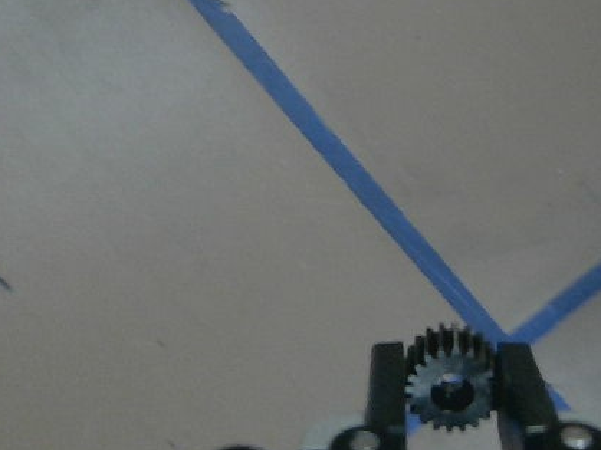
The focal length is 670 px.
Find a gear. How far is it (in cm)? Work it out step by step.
Pixel: (450, 361)
Endpoints: (449, 328), (449, 429)
Size in pixels = 429 - 328 = 101 px
Actual size: about 2.1 cm
Distance from the camera = focal length * actual size / size in pixels = 670 * 2.1 / 101 = 13.9 cm
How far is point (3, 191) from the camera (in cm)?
26.9
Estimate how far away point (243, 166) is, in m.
0.27
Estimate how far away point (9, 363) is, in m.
0.28
